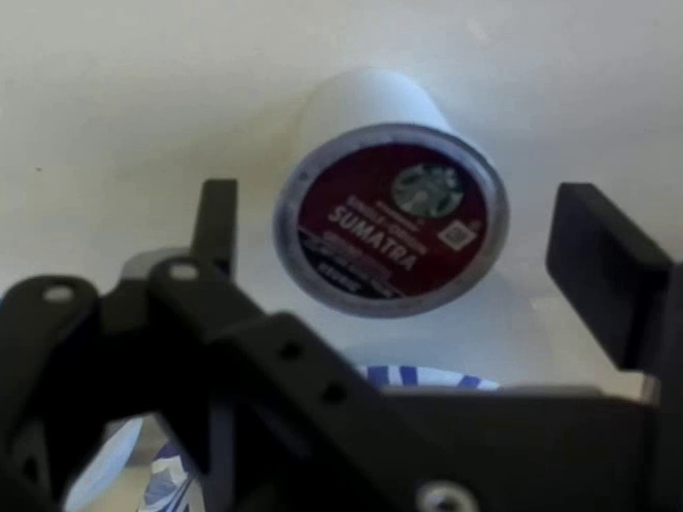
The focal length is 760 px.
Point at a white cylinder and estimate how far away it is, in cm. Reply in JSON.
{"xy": [393, 206], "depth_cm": 15.8}
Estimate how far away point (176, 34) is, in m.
0.190
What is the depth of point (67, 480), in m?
0.107
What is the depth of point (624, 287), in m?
0.132
